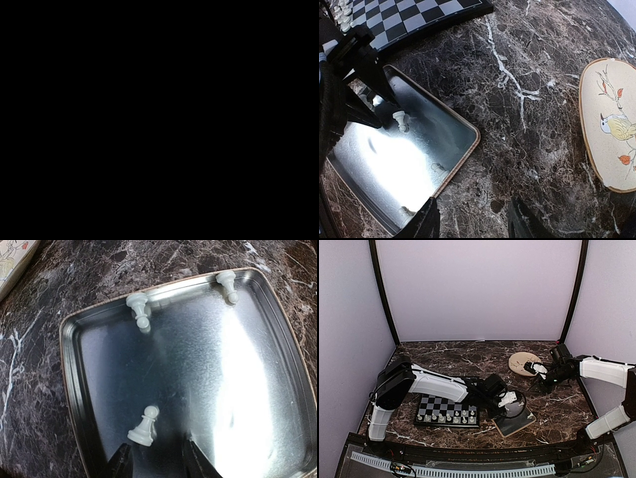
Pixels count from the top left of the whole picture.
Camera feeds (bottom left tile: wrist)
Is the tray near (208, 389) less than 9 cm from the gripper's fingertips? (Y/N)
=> Y.
